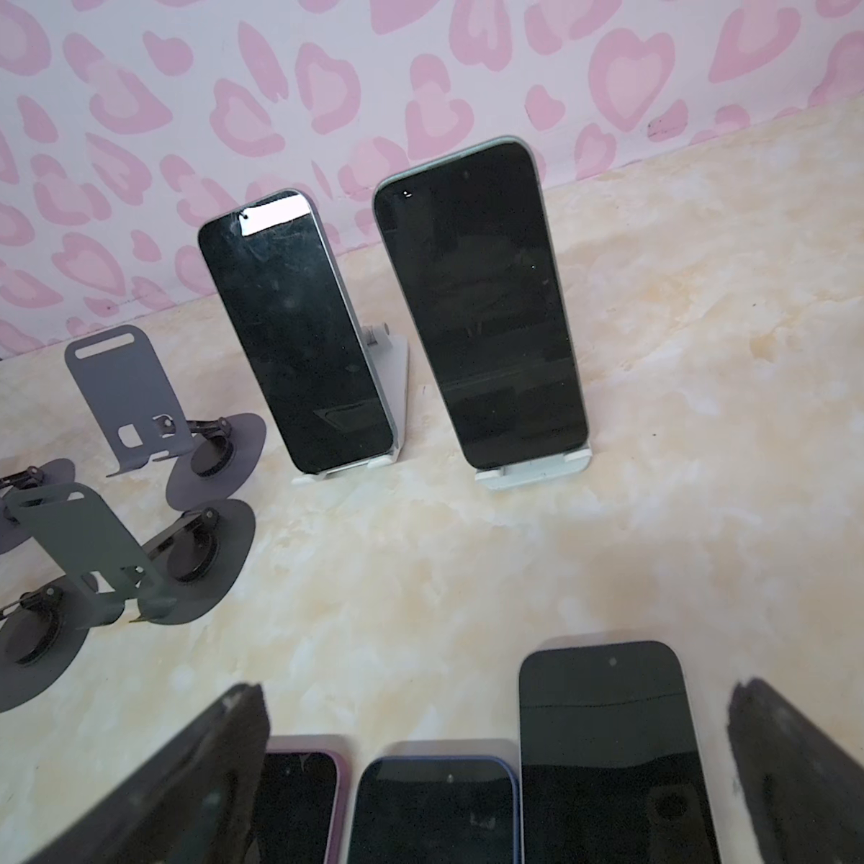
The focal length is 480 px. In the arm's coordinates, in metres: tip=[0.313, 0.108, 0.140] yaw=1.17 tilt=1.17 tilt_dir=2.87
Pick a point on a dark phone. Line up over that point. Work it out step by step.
Dark phone: at (264, 247)
Going straight down, the gripper lands at: (591, 786)
Offset right in the picture ≈ -0.133 m
Offset up in the picture ≈ 0.222 m
Picture right, in the arm's axes = (cos(yaw), sin(yaw)) = (cos(1.17), sin(1.17)) = (0.390, 0.921)
Picture up, in the arm's axes = (-sin(yaw), cos(yaw)) = (-0.921, 0.390)
Move = offset right × picture right + offset up × picture up = -0.133 × (0.390, 0.921) + 0.222 × (-0.921, 0.390) = (-0.256, -0.036) m
New position = tip + move = (0.313, 0.108) + (-0.256, -0.036) = (0.057, 0.072) m
Length of the move = √((-0.256)² + (-0.036)²) = 0.259 m
Lined up to begin with (within 0.02 m)? 0.259 ≥ 0.02, so no
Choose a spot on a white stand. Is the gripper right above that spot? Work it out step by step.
White stand: at (567, 463)
Going straight down, the gripper lands at: (591, 786)
Offset right in the picture ≈ 0.005 m, after correcting for the viewing angle (in raw pixels, the point is left of the landing spot)
Offset up in the picture ≈ 0.139 m
Picture right, in the arm's axes = (cos(yaw), sin(yaw)) = (cos(1.17), sin(1.17)) = (0.390, 0.921)
Picture up, in the arm's axes = (-sin(yaw), cos(yaw)) = (-0.921, 0.390)
Move = offset right × picture right + offset up × picture up = 0.005 × (0.390, 0.921) + 0.139 × (-0.921, 0.390) = (-0.126, 0.059) m
New position = tip + move = (0.313, 0.108) + (-0.126, 0.059) = (0.187, 0.167) m
Length of the move = √((-0.126)² + 0.059²) = 0.139 m
Lined up (within 0.02 m)? 0.139 ≥ 0.02, so no
